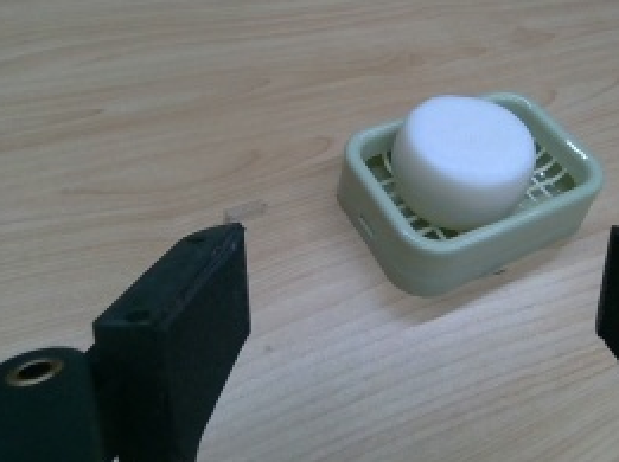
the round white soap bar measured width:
6.4 centimetres
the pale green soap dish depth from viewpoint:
22.3 centimetres
